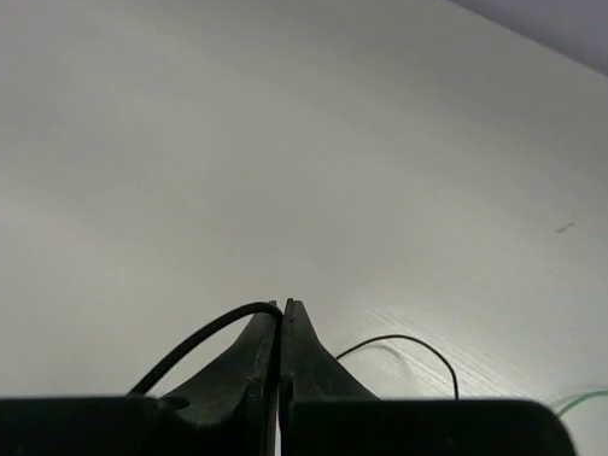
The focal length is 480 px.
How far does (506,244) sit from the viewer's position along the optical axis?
42.6 cm

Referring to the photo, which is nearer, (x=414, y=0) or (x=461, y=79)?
(x=461, y=79)

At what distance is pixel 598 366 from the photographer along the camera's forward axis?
38.6cm

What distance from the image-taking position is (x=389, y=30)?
1.698 ft

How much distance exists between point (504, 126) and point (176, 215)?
0.33 m

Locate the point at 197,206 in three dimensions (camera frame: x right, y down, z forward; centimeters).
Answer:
(-9.8, -1.9, 43.6)

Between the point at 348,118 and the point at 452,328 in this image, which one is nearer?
the point at 452,328

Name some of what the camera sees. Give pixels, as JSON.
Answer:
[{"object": "thin black cable", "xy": [194, 345]}]

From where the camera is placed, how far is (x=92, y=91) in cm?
48.3

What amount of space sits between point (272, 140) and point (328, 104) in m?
0.07

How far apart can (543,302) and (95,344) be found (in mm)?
380

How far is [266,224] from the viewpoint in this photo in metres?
0.43

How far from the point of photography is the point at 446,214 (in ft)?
1.43

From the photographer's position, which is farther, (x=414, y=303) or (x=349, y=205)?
(x=349, y=205)

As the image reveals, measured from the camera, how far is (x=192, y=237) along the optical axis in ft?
1.39

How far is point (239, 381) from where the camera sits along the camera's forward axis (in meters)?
0.08

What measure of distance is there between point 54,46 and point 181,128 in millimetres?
175

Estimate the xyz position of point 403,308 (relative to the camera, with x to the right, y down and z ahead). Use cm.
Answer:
(8.4, 6.8, 40.3)
